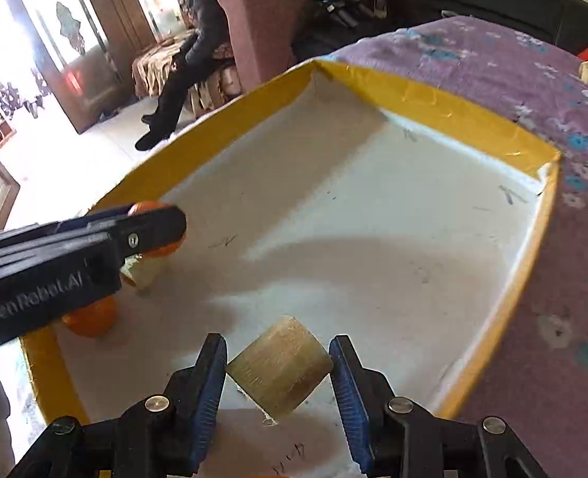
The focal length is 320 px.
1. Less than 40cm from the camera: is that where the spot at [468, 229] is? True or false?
true
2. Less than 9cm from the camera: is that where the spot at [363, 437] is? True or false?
true
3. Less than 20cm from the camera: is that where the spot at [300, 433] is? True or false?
true
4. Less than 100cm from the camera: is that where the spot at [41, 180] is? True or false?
false
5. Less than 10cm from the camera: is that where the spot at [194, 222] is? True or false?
false
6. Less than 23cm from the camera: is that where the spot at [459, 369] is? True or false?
true
